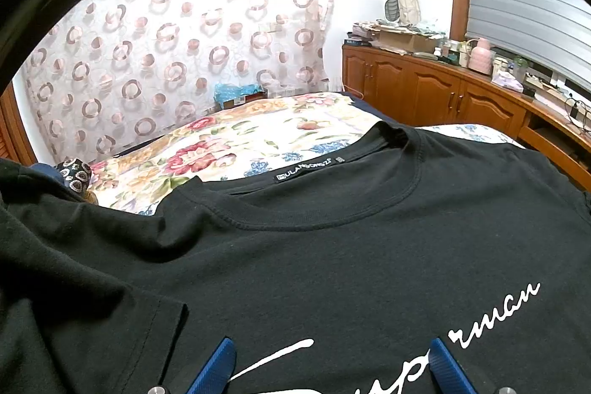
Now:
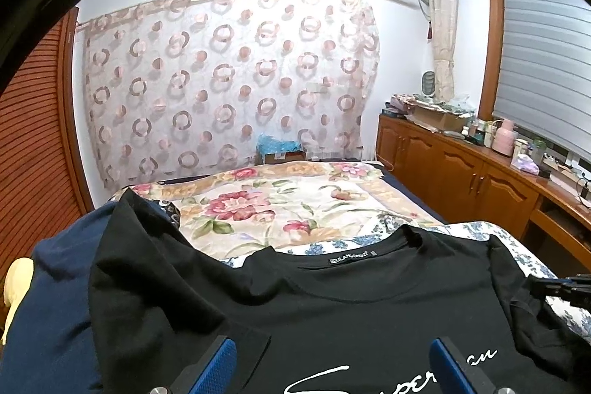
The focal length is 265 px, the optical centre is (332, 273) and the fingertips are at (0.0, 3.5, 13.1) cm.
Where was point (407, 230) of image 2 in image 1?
[385, 128]
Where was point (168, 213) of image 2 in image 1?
[67, 172]
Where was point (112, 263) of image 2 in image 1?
out of view
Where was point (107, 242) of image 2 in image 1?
out of view
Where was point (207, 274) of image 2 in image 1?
[101, 231]
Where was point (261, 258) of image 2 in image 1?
[181, 194]
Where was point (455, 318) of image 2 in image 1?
[474, 238]
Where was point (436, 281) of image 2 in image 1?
[437, 187]
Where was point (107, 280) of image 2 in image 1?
out of view
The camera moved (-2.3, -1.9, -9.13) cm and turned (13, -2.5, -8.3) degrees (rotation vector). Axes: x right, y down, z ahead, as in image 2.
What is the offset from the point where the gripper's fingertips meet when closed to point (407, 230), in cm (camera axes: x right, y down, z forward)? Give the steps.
In image 1: (385, 128)
Lens distortion: too large to triangulate
Depth ≈ 32.9 cm
Right of the camera ≈ 9.8 cm
Down from the camera ≈ -5.6 cm
From the fingertips = (right, down, depth) - fingertips = (9.8, -5.6, 32.9) - (0.0, 3.5, 13.1) = (9.8, -9.1, 19.8) cm
Would the fingertips close on that exact spot? no
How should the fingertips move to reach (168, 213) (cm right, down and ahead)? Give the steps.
In image 1: (67, 172)
Lens distortion: too large to triangulate
Depth ≈ 24.5 cm
Right of the camera ≈ -18.0 cm
Down from the camera ≈ -6.6 cm
From the fingertips = (right, down, depth) - fingertips = (-18.0, -6.6, 24.5) - (0.0, 3.5, 13.1) = (-18.0, -10.1, 11.4) cm
Would the fingertips close on that exact spot? no
